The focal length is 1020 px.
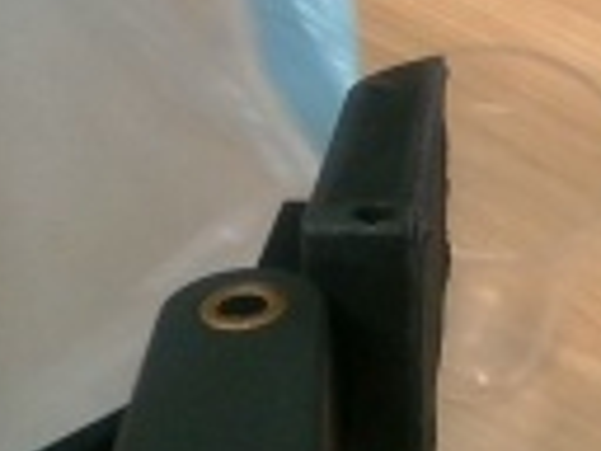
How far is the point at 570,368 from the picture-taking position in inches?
12.52

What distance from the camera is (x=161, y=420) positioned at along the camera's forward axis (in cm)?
6.4

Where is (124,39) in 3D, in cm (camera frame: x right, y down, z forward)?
(-2.2, -2.4, 13.4)

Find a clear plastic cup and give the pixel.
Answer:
(532, 213)

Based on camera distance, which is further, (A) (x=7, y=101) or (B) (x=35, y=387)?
(B) (x=35, y=387)

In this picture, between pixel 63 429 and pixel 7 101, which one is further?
pixel 63 429

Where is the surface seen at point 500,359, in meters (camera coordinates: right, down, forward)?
(0.061, 0.041, 0.312)

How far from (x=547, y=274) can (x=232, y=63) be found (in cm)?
13.7

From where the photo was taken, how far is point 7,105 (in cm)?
12.2

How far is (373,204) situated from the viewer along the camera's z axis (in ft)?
0.26

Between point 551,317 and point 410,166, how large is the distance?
226 millimetres

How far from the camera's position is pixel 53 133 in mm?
129

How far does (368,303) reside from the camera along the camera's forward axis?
0.08 metres

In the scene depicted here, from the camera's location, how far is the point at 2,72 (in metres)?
0.12

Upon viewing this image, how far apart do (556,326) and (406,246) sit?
263 mm

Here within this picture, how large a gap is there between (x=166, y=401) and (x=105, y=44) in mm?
75

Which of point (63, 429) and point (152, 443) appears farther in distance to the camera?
point (63, 429)

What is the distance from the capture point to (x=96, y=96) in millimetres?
132
